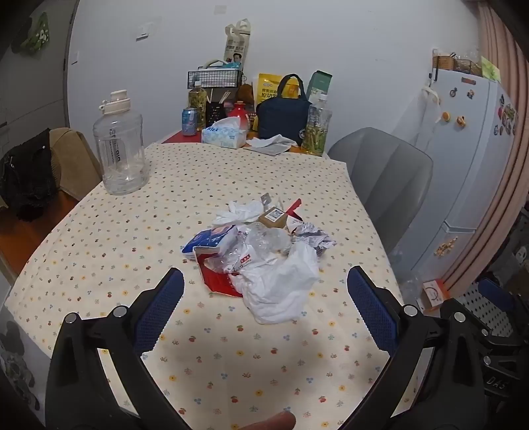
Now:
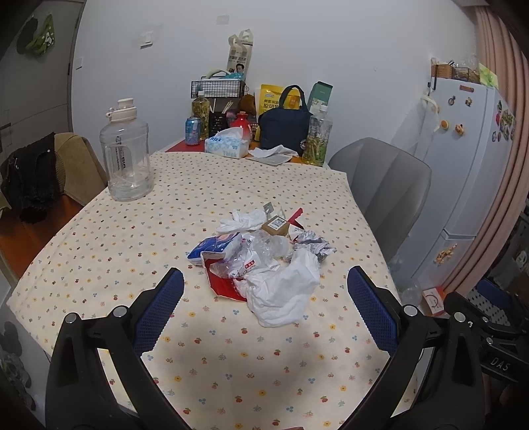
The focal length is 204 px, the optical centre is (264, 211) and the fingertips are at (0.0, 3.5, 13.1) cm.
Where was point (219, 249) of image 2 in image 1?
[213, 243]
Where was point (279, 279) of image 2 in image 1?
[276, 275]
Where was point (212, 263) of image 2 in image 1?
[206, 258]
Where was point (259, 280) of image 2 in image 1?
[255, 275]
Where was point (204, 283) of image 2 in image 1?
[198, 278]
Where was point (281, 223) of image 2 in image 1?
[279, 214]
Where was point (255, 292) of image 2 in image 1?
[251, 289]
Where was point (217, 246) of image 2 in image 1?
[211, 240]
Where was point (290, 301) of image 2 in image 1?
[288, 297]
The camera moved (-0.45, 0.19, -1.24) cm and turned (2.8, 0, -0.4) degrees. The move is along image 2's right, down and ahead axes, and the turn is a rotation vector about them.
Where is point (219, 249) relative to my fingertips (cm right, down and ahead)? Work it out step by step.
Match in image 1: (213, 243)
Lens distortion: small
Corrected for the turn = (213, 243) rotated by (-2.8, 0, 0.4) degrees = (212, 253)
Shift in x = 212 - 219 = -7 px, too small to triangulate
Depth ≈ 25.4 cm
Right of the camera ≈ -5.8 cm
Down from the camera ≈ 4.8 cm
Offset = (right, down, depth) - fingertips = (-5.8, 4.8, 25.4) - (0.0, 3.5, 13.1) = (-5.8, 1.3, 12.3) cm
Between the fingers? no
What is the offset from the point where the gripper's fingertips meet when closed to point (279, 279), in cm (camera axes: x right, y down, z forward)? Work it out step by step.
Match in image 1: (276, 275)
Lens distortion: small
Corrected for the turn = (276, 275) rotated by (-2.8, 0, 0.4) degrees = (276, 286)
Shift in y = 286 - 279 = 7 px, too small to triangulate
Depth ≈ 21.9 cm
Right of the camera ≈ 1.7 cm
Down from the camera ≈ 7.6 cm
Offset = (right, down, depth) - fingertips = (1.7, 7.6, 21.9) - (0.0, 3.5, 13.1) = (1.7, 4.1, 8.8) cm
Between the fingers? no
